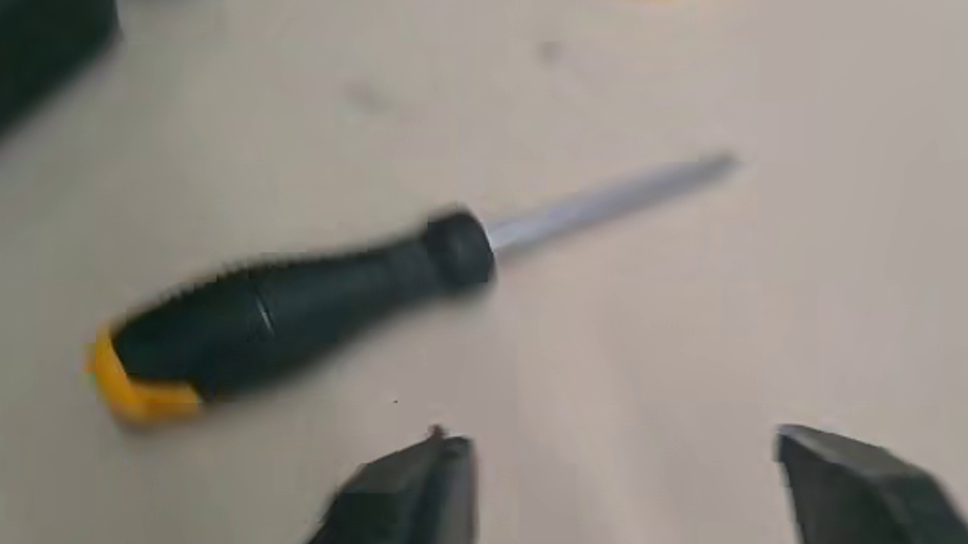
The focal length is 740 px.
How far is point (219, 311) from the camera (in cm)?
15.9
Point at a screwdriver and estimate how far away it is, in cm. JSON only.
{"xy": [332, 307], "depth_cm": 16.9}
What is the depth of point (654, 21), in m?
0.236
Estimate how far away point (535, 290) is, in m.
0.192
